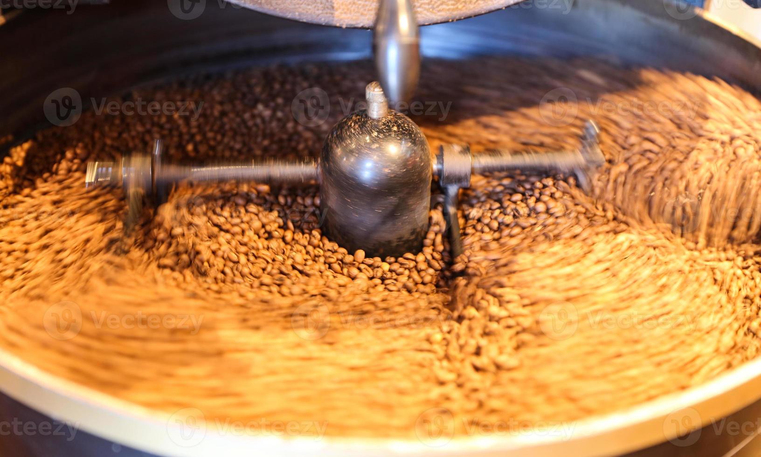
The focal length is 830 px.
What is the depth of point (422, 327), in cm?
58.5
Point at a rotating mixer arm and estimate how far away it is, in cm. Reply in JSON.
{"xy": [505, 160], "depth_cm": 69.8}
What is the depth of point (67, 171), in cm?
73.9
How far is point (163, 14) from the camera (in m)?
0.823
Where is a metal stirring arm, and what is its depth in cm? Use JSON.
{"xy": [164, 176], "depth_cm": 67.2}
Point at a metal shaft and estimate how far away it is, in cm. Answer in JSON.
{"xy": [241, 171], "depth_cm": 67.9}
